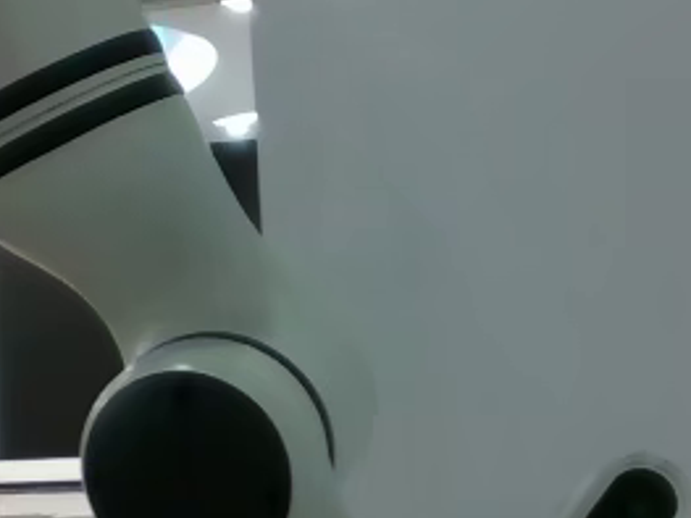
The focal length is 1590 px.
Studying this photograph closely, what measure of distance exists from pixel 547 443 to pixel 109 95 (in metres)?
0.355

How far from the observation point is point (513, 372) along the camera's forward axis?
736mm

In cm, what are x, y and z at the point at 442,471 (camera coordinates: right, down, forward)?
(4.6, 10.1, 75.2)

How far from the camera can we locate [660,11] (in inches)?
28.04

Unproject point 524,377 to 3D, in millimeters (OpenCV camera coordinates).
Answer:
(83, 55, 735)

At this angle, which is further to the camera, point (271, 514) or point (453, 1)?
point (453, 1)

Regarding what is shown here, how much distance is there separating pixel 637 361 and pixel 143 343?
321 millimetres

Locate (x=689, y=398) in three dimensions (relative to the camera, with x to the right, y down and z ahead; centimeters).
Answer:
(15.4, 6.2, 71.2)

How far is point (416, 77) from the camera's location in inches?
29.37

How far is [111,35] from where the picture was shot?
1.463 feet

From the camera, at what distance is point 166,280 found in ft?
1.491

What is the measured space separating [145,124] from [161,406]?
8.0 cm

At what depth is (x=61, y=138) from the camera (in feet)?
1.442

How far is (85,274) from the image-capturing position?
45.7 cm

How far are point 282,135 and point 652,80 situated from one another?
17.5cm

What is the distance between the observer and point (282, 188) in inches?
30.22

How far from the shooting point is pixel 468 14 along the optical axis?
2.421 ft

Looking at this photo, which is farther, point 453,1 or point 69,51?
point 453,1

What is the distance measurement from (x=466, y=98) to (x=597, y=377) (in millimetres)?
141

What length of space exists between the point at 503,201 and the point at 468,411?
99 mm
